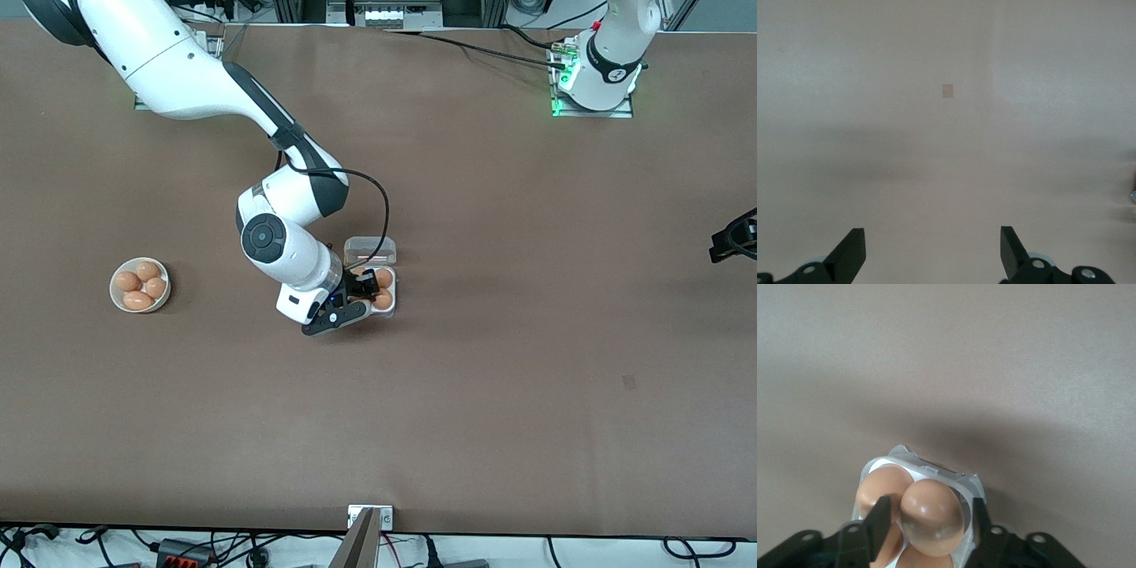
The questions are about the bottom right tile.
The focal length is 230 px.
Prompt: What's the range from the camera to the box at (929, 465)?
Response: Roughly 8.0 inches from the viewpoint.

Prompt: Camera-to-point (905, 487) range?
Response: Around 6.6 inches.

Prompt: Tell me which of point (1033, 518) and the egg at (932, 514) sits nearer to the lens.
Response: the egg at (932, 514)

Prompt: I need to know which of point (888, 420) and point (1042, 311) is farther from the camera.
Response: It's point (888, 420).

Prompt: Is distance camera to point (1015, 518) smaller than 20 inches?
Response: yes

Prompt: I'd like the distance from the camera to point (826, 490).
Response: Somewhere near 9.9 inches.

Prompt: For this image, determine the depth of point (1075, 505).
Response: That's 6.7 inches.

